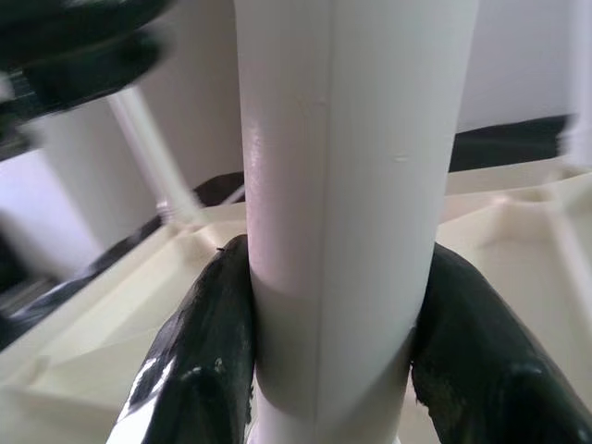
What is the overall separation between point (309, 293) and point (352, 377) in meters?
0.02

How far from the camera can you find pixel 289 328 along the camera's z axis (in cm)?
6.7

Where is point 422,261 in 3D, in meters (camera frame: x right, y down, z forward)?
(0.022, 0.008, 0.064)

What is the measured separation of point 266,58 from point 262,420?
2.82 inches

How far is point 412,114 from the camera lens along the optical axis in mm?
55

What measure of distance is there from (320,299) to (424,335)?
0.83 inches

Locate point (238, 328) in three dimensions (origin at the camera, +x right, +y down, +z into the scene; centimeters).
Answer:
(-1.0, 1.8, 6.1)

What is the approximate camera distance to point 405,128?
0.06m

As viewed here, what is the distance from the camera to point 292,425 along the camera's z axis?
7.4 centimetres

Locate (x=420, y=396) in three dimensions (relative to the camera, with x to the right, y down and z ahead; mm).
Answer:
(22, 32, 67)

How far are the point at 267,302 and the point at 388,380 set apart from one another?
2.7cm

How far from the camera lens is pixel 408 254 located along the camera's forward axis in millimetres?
61

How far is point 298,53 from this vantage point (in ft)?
0.17

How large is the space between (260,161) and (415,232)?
28 mm

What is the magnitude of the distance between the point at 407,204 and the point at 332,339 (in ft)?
0.09

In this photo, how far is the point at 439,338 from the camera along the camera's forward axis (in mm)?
62

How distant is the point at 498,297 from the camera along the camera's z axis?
6.3 centimetres

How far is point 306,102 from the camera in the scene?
0.05 m
